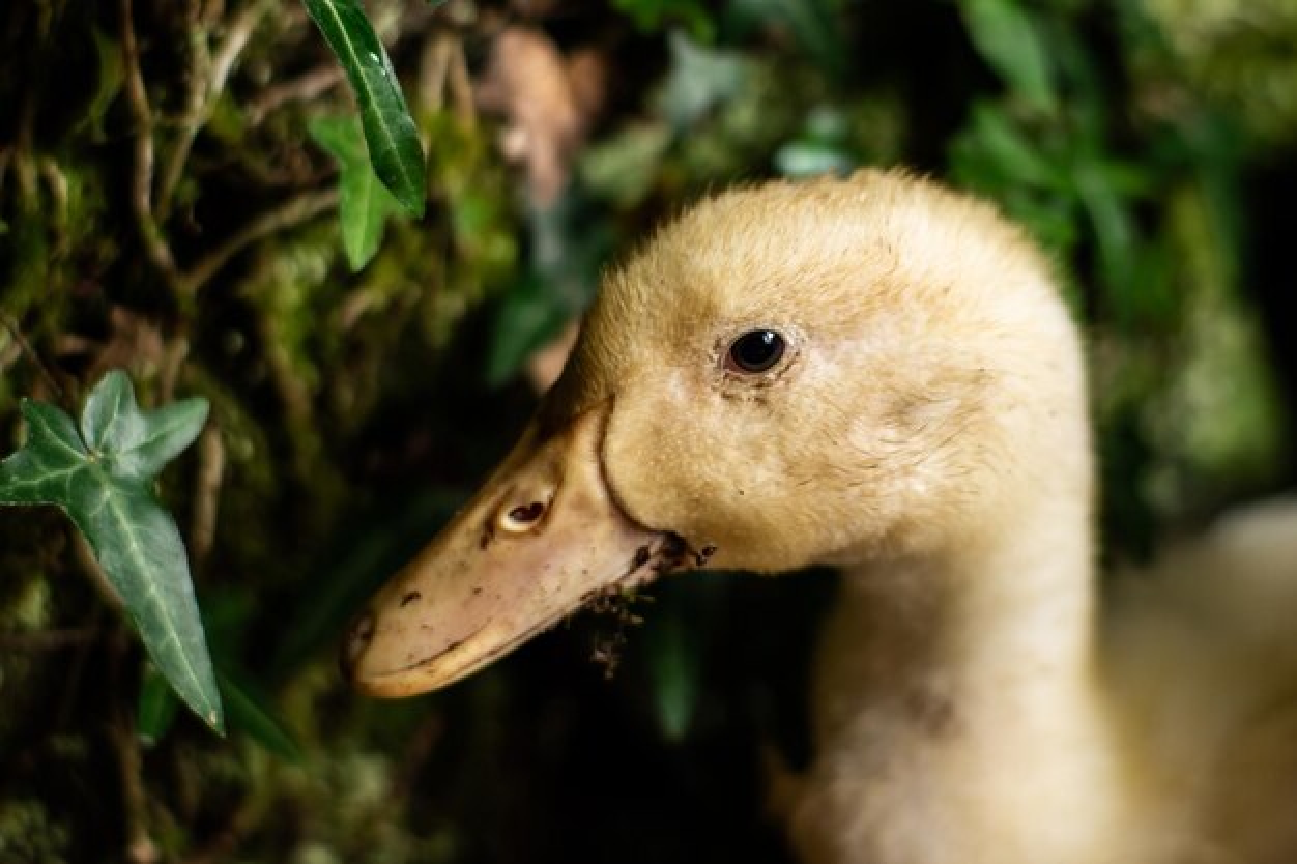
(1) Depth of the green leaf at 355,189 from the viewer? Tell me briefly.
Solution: From the viewpoint of this photo, the green leaf at 355,189 is 11.2 in away.
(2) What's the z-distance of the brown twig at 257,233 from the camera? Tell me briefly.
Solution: The estimated depth of the brown twig at 257,233 from the camera is 12.0 in.
